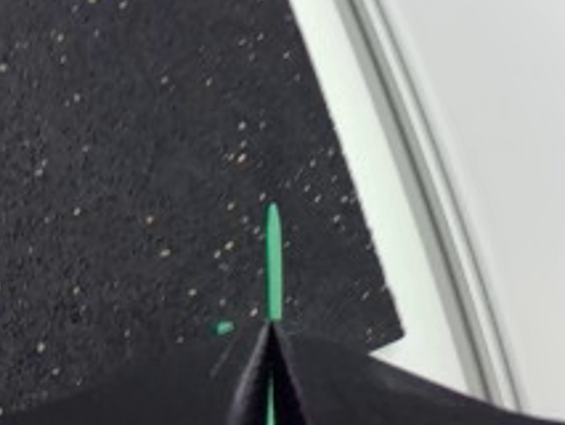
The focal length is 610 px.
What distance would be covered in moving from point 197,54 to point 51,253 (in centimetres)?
20.3

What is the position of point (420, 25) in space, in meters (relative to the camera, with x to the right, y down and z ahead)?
(0.145, -0.195, 0.600)

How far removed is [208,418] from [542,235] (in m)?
0.53

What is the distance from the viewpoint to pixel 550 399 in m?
0.54

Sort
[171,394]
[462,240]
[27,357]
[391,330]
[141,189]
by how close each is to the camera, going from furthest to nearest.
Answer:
[462,240] > [391,330] > [141,189] > [27,357] > [171,394]

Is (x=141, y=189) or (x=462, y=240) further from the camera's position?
(x=462, y=240)

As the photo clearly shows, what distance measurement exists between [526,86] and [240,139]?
0.27m

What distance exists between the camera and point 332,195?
50.3cm

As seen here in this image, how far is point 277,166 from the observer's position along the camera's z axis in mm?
474

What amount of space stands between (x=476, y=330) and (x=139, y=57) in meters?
0.39

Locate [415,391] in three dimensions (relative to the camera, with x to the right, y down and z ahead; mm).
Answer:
(15, 21, 66)

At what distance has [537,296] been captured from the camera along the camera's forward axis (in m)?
0.54

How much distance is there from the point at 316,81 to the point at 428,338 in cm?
25.8

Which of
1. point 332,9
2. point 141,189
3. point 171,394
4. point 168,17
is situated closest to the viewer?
point 171,394

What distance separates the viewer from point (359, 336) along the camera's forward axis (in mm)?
469

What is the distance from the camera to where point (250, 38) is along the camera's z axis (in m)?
0.50

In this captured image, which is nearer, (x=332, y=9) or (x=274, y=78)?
(x=274, y=78)

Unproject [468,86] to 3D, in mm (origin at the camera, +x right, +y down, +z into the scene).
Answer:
(184, -123, 568)

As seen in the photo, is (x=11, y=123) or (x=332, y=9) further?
(x=332, y=9)

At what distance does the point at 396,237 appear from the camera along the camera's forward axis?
557 millimetres

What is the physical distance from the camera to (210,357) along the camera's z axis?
0.08 meters

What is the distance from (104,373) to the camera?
341 millimetres

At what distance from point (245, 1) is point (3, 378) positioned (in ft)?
1.22
